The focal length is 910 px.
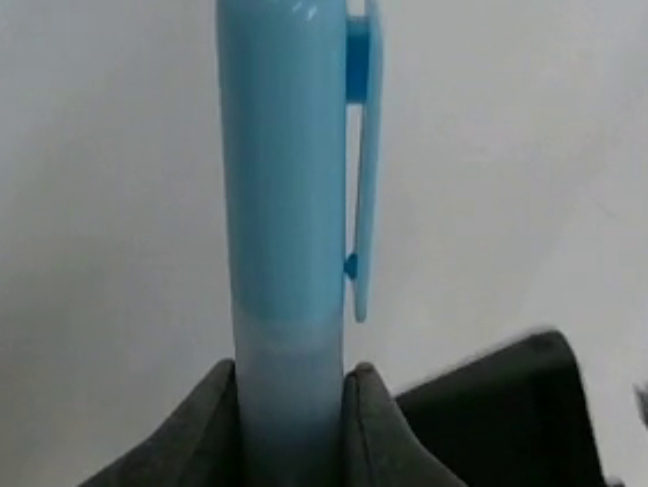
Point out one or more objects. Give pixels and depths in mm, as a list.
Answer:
- light-blue marker [291,135]: 97 mm

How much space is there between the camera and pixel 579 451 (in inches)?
9.00

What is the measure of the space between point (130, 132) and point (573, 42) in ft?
0.729

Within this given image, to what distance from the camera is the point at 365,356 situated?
0.373m

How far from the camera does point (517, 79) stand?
1.261 feet

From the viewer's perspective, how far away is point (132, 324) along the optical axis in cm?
29.1

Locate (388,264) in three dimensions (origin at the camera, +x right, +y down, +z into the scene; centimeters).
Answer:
(2.6, 0.9, 36.5)

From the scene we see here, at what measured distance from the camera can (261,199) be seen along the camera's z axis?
10.1 cm

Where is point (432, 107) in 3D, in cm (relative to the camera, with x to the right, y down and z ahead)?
(4.2, -5.3, 35.4)

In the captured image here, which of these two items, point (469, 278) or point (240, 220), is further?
point (469, 278)

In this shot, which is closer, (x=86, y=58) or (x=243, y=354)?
(x=243, y=354)

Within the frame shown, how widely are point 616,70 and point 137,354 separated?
0.272m

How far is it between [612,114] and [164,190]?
25.3 centimetres

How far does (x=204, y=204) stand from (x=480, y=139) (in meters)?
0.139

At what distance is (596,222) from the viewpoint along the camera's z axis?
0.464 metres

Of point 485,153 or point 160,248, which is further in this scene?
point 485,153

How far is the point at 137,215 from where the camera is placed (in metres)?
0.279

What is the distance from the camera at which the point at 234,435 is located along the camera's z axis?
11.7cm
